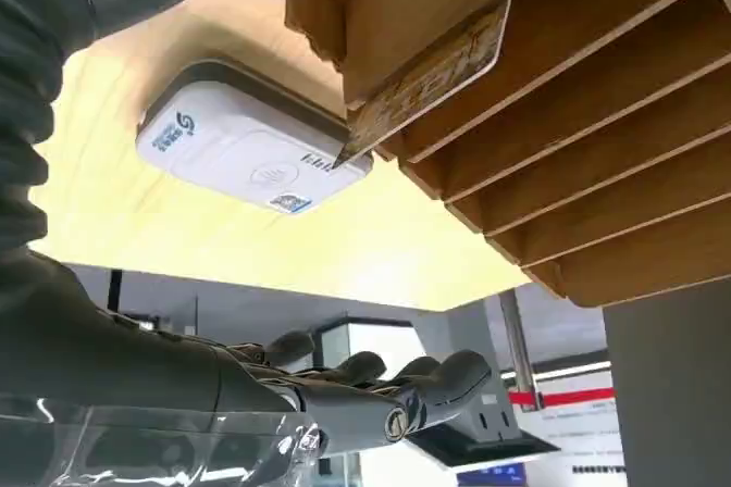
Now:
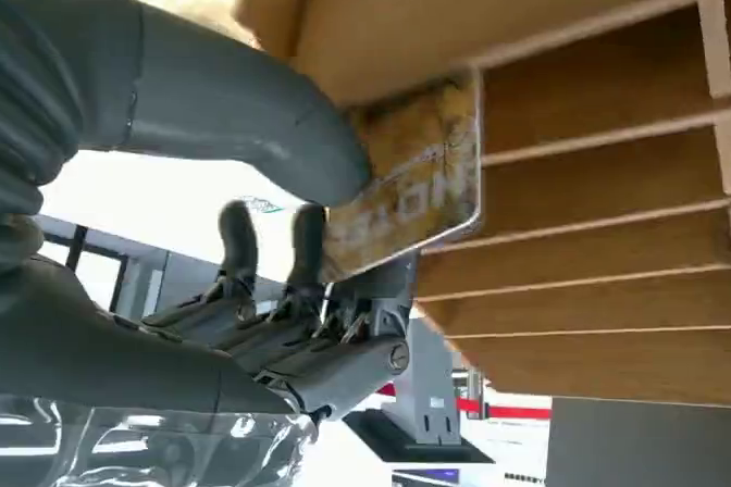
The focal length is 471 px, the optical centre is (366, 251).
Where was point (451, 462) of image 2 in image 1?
[515, 456]
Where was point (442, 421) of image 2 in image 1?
[498, 416]
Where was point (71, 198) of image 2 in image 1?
[109, 243]
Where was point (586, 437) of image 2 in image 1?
[653, 364]
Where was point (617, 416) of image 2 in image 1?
[679, 337]
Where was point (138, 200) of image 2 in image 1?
[172, 232]
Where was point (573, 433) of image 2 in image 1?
[639, 364]
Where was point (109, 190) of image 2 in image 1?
[144, 228]
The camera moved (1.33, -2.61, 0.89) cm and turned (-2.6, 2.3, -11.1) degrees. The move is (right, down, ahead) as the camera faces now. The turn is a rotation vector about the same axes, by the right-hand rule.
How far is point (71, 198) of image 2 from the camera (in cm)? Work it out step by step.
Match in image 1: (109, 243)
Lens distortion: small
Corrected for the turn = (109, 243) rotated by (2.6, -2.3, 11.1) degrees = (92, 169)
Disparity in y = 169 - 198 = -29 px
Pixels from centre = 169 - 251 = -82 px
Depth = (focal length * move down - pixels from centre * move ahead) / disparity = (471 * (-2.61) - (-82) * 0.89) / (-29) = (-1229.31 - (-72.98)) / (-29) = -1156.33 / (-29) = 39.9 cm
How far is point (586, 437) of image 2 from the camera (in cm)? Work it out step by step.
Match in image 1: (653, 364)
Lens distortion: small
Corrected for the turn = (653, 364) rotated by (2.6, -2.3, 11.1) degrees = (601, 389)
Disparity in y = 389 - 437 = -48 px
Pixels from centre = 389 - 251 = 138 px
Depth = (focal length * move down - pixels from centre * move ahead) / disparity = (471 * (-2.61) - 138 * 0.89) / (-48) = (-1229.31 - 122.82) / (-48) = -1352.13 / (-48) = 28.2 cm
